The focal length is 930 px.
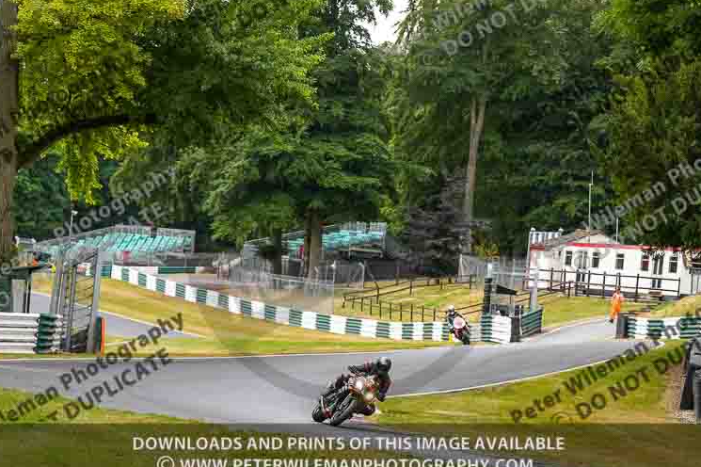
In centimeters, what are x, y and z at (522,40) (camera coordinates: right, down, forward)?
(1147, -1282, 6177)

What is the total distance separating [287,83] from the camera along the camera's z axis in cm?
2491

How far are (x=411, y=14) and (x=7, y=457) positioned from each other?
178ft

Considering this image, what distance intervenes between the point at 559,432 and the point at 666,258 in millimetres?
33020

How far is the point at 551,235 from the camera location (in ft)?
186

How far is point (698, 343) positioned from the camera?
2055 centimetres

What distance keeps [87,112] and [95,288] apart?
6629 millimetres

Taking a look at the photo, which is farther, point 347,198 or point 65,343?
point 347,198

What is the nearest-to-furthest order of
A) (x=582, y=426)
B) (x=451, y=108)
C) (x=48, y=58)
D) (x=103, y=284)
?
(x=582, y=426)
(x=48, y=58)
(x=103, y=284)
(x=451, y=108)

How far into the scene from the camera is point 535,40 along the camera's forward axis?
203 ft

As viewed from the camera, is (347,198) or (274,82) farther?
(347,198)

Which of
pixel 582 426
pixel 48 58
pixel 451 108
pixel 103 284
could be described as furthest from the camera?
pixel 451 108

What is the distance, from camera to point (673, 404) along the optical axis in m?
21.0

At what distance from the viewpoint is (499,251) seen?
68.6 meters

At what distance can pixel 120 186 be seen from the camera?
66154 mm

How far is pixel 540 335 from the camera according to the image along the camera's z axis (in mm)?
37304

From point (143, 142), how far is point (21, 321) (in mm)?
9790

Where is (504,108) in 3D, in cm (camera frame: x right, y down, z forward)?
(1095, -885, 6581)

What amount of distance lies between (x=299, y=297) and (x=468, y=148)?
24.6 m

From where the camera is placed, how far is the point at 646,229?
23136mm

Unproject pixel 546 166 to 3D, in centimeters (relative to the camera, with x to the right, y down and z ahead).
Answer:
(1323, -455, 6270)

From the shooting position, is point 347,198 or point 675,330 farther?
point 347,198

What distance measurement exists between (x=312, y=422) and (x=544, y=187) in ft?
164
